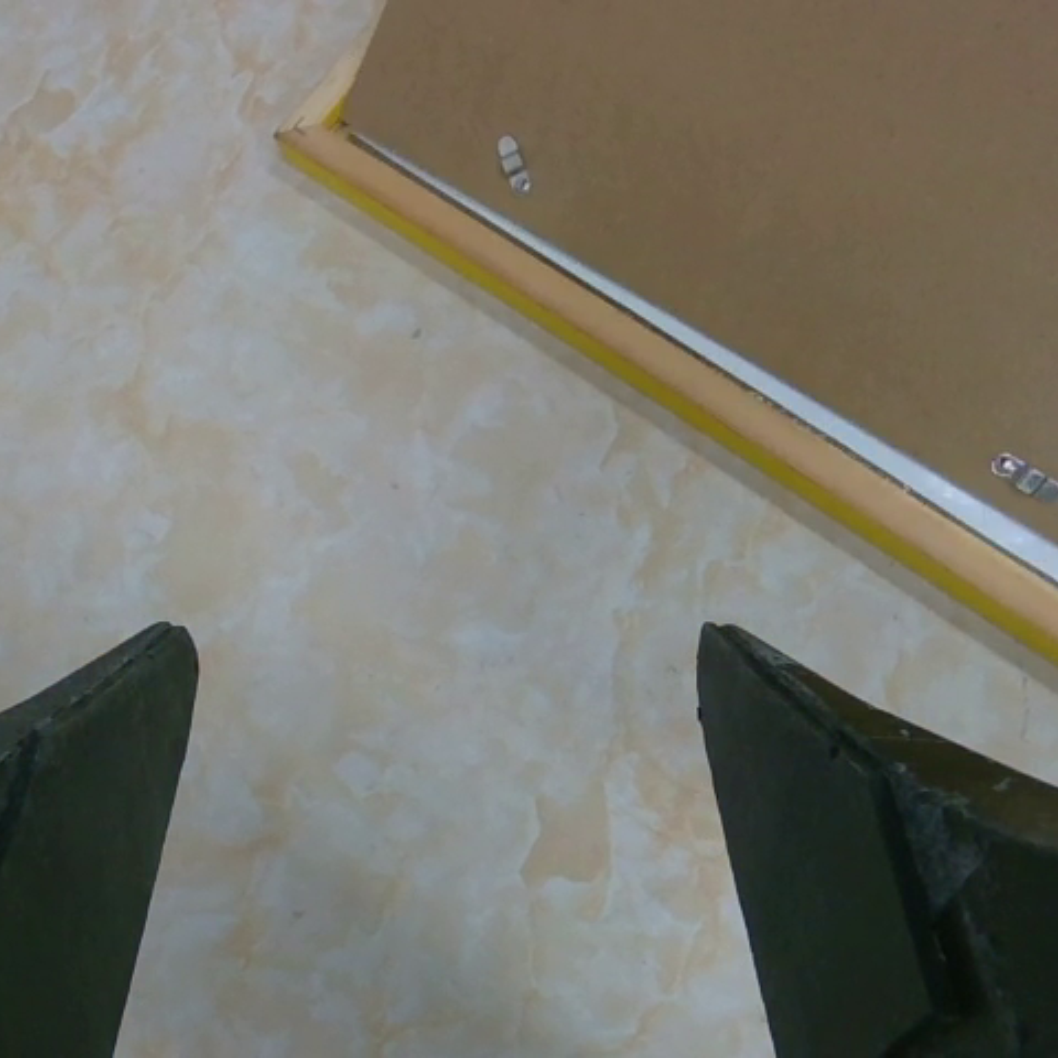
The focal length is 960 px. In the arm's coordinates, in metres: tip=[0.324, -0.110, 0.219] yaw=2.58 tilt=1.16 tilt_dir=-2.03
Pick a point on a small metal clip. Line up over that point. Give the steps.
Small metal clip: pixel (514, 170)
Where the gripper would land: (575, 734)
Gap right in the image ≈ -0.013 m
Gap up in the image ≈ 0.216 m
Image right, in the arm's axes = (cos(yaw), sin(yaw)) = (cos(2.58), sin(2.58)) = (-0.846, 0.533)
Image up, in the arm's axes = (-sin(yaw), cos(yaw)) = (-0.533, -0.846)
Move = gap right · image right + gap up · image up = -0.013 · (-0.846, 0.533) + 0.216 · (-0.533, -0.846) = (-0.104, -0.190) m
Goal = tip + move = (0.324, -0.110) + (-0.104, -0.190) = (0.220, -0.300) m
Distance to move = √((-0.104)² + (-0.190)²) = 0.217 m
Lined up to begin with (within 0.02 m)? 0.217 ≥ 0.02, so no
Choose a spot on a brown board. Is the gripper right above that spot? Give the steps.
Brown board: pixel (995, 208)
Where the gripper would land: (575, 734)
Gap right in the image ≈ 0.143 m
Gap up in the image ≈ 0.155 m
Image right, in the arm's axes = (cos(yaw), sin(yaw)) = (cos(2.58), sin(2.58)) = (-0.846, 0.533)
Image up, in the arm's axes = (-sin(yaw), cos(yaw)) = (-0.533, -0.846)
Move = gap right · image right + gap up · image up = 0.143 · (-0.846, 0.533) + 0.155 · (-0.533, -0.846) = (-0.204, -0.055) m
Goal = tip + move = (0.324, -0.110) + (-0.204, -0.055) = (0.120, -0.165) m
Distance to move = √((-0.204)² + (-0.055)²) = 0.211 m
Lined up (within 0.02 m)? 0.211 ≥ 0.02, so no
